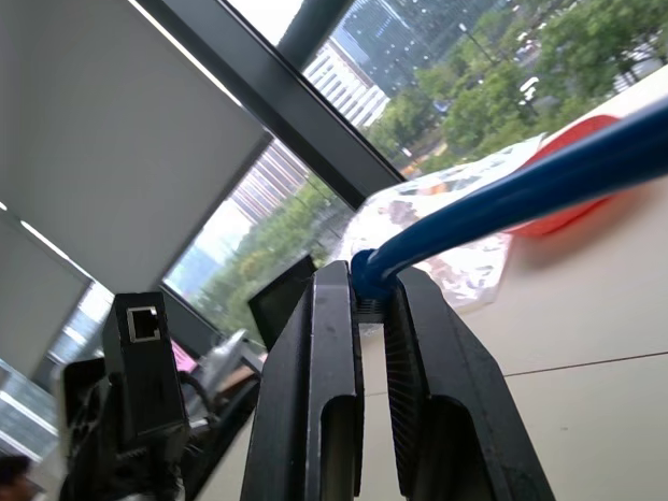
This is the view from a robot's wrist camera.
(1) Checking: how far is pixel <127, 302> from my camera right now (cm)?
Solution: The distance from the camera to pixel <127, 302> is 19.2cm.
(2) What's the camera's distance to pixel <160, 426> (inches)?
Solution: The camera sees pixel <160, 426> at a depth of 6.5in.
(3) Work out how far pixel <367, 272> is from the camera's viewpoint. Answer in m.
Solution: Along the camera's viewing axis, pixel <367, 272> is 0.081m out.
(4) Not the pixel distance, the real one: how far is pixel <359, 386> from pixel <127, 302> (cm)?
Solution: The distance of pixel <359, 386> from pixel <127, 302> is about 16.2cm.
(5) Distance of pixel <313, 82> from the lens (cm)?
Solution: Along the camera's viewing axis, pixel <313, 82> is 121.3cm out.
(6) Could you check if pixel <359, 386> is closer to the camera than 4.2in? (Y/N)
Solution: Y
